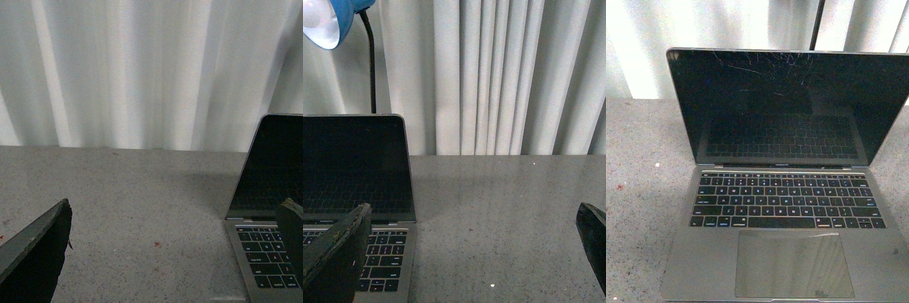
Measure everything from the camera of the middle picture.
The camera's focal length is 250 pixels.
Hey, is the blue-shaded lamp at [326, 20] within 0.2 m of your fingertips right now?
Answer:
Nope
